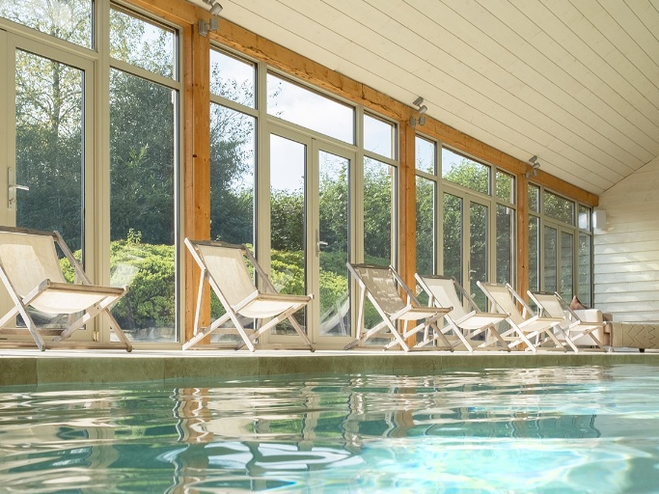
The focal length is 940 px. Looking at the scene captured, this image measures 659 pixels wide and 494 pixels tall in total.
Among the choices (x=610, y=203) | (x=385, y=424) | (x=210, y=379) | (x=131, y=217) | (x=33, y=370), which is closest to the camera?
(x=385, y=424)

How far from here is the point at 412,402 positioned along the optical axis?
2.57 m

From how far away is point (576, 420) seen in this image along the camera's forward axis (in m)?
2.05

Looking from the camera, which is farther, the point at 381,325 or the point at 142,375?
the point at 381,325

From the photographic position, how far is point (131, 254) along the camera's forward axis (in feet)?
21.5

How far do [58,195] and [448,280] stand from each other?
420 cm

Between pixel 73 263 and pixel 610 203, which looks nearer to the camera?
pixel 73 263

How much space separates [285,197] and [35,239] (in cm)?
327

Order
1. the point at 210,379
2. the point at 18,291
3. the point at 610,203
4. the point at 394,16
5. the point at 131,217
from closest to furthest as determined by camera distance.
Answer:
the point at 210,379 < the point at 18,291 < the point at 131,217 < the point at 394,16 < the point at 610,203

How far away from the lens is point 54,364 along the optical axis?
10.8 feet

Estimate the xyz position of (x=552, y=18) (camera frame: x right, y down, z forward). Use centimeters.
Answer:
(199, -204, 873)

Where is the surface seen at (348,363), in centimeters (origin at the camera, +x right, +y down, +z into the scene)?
(9, 58, 463)

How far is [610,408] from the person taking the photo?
95.9 inches

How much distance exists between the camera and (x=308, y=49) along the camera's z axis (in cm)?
805

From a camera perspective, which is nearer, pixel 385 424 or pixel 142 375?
pixel 385 424

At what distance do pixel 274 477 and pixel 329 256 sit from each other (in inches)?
300

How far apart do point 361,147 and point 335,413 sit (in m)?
7.15

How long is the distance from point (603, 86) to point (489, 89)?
68.0 inches

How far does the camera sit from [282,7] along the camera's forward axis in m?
7.30

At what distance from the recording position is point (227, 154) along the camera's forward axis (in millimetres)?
7635

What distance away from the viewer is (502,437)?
1665mm

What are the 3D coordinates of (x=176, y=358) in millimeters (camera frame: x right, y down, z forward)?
(-645, 469, 3898)

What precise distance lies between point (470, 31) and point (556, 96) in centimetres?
248
